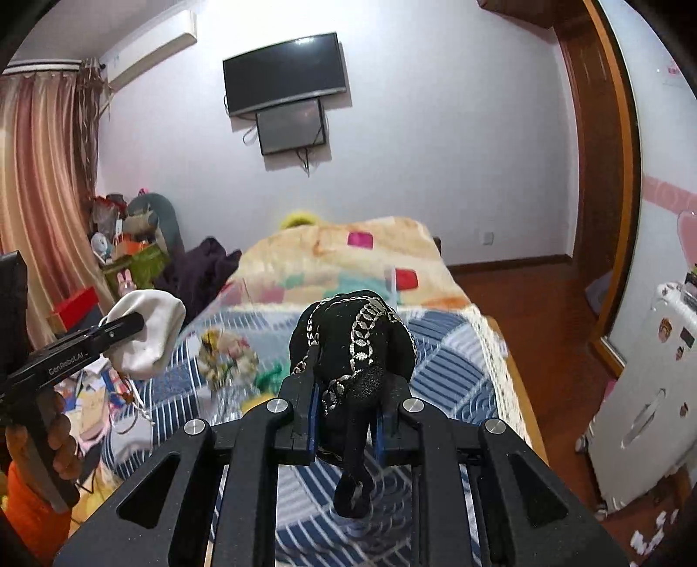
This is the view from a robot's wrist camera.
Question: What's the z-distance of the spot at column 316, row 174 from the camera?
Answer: 59.8 inches

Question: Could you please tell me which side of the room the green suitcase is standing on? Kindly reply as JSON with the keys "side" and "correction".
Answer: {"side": "right", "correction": "The suitcase is white or silvery, not green."}

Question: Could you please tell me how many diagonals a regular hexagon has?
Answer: Nine diagonals

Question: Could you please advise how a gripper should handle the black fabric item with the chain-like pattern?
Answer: Please grip a gathered fold of the fabric gently and lift slowly so that it doesn't slip or snag.

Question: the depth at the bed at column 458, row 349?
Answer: 11.5 inches

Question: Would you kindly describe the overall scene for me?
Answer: This is a bedroom seen from behind a dark gripper, with various belongings and patterned bedding in the middle of the view. Long striped curtains and a cluttered area are on the left, while a wooden doorway is on the right. An air conditioner and a dark screen are mounted on the pale wall.

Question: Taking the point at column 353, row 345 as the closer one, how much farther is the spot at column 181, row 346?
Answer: 11.5 inches

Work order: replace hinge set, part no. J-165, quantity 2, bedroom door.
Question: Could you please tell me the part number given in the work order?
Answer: Part no. J-165

